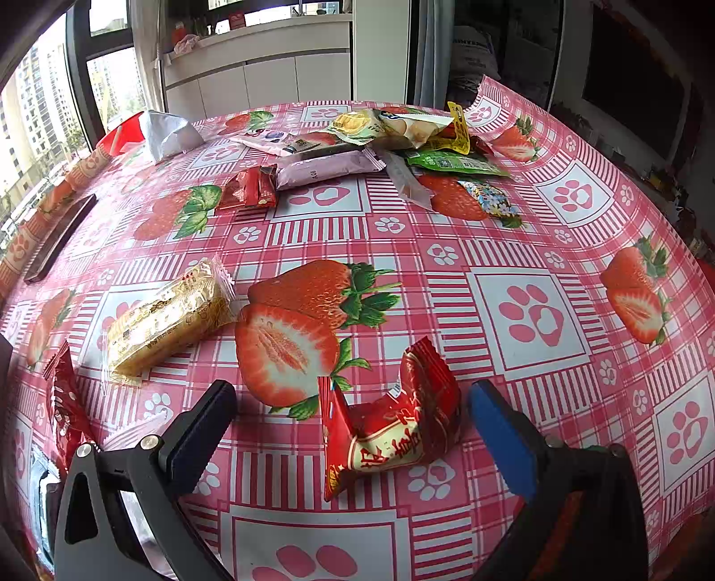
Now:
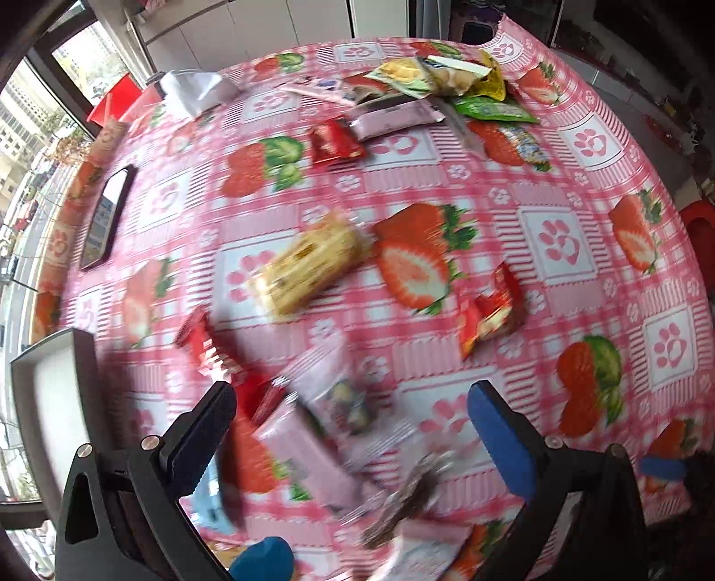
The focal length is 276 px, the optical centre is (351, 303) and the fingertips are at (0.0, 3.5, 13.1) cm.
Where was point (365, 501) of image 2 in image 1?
out of view
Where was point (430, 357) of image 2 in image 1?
[281, 481]
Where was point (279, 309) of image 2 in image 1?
[117, 367]
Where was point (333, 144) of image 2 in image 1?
[244, 191]
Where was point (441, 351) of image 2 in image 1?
[301, 475]
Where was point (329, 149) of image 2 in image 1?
[238, 196]
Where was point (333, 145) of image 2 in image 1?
[243, 192]
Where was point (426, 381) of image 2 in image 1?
[269, 514]
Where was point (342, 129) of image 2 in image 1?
[262, 177]
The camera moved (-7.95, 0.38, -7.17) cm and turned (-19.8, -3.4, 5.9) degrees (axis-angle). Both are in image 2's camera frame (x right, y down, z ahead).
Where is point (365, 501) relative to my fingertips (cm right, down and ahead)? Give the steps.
Match in image 1: out of view, so can't triangulate
Depth by eye ≈ 17.1 cm
Right of the camera ≈ 1.1 cm
Down from the camera ≈ 15.1 cm
Offset = (right, down, depth) - fingertips = (1.1, 15.1, 17.1) - (0.0, 3.5, 13.1) = (1.1, 11.6, 4.0) cm
If I closed now, would that point be between the fingertips? no
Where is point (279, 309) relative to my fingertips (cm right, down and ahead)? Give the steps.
Match in image 1: (117, 367)
Lens distortion: too large to triangulate
Depth by eye ≈ 21.4 cm
Right of the camera = (x - centre x) × depth / focal length = (279 - 351) × 21.4 / 276 = -5.6 cm
Down from the camera = (y - centre y) × depth / focal length = (309 - 303) × 21.4 / 276 = 0.5 cm
Offset = (right, down, depth) - fingertips = (-5.6, 0.5, 21.4) - (0.0, 3.5, 13.1) = (-5.6, -3.0, 8.3) cm
If I closed now, would that point be between the fingertips? no
